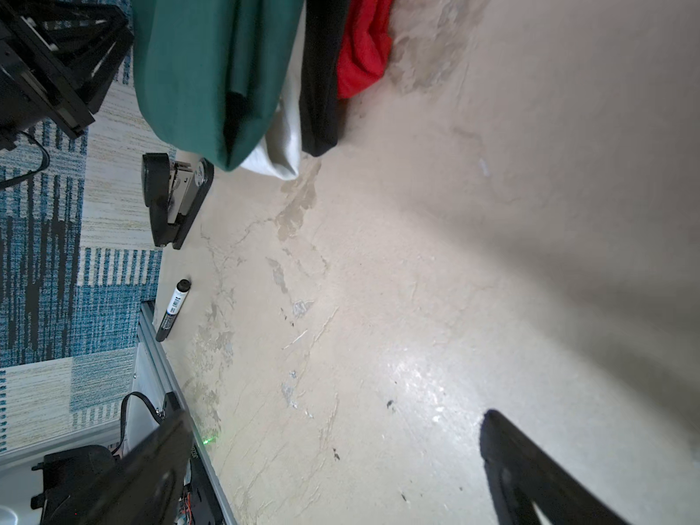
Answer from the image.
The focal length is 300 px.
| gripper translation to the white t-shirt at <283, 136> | Left: 2.8 centimetres, up: 7.0 centimetres, forward: 12.4 centimetres. |
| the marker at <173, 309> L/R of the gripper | Left. |
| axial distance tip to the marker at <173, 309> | 28.8 centimetres. |
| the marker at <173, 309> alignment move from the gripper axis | Left: 22.9 centimetres, down: 16.3 centimetres. |
